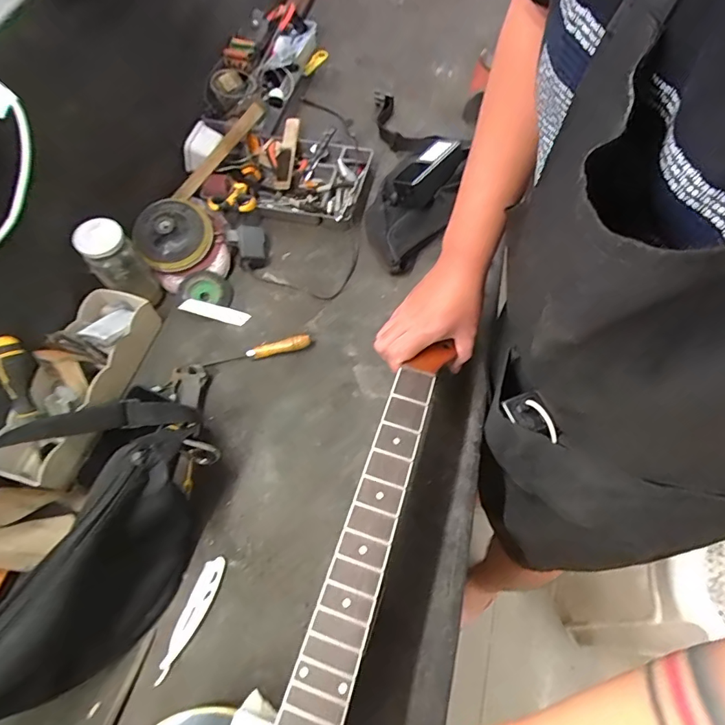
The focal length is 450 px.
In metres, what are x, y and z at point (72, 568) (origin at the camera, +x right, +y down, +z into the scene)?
(-0.264, 0.188, 0.409)

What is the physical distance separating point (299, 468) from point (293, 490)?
0.093 feet

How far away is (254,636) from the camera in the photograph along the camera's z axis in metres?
0.501

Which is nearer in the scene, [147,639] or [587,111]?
[587,111]

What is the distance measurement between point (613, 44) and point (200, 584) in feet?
1.970

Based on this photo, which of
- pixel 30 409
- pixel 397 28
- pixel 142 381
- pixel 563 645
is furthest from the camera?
pixel 563 645

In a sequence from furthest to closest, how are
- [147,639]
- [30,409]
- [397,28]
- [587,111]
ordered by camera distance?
[397,28]
[30,409]
[147,639]
[587,111]

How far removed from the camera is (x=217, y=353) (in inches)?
26.49

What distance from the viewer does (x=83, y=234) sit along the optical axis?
1.907 ft

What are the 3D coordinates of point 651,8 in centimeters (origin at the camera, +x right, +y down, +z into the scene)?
(12.5, -15.4, 19.5)

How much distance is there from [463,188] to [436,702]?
548 mm

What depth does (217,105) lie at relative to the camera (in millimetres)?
841

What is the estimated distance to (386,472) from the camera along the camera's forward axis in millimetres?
478

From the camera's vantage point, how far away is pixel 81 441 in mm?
561

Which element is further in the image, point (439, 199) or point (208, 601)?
point (439, 199)

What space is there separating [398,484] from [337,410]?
0.591ft

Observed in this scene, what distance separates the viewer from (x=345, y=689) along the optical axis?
392mm

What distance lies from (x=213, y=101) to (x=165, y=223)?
305mm

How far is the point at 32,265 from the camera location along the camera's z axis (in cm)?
56.0

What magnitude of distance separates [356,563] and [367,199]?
579 mm

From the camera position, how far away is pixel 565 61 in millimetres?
247

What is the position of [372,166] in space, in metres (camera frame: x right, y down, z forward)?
(0.018, -0.356, 0.815)

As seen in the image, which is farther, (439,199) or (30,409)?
(439,199)
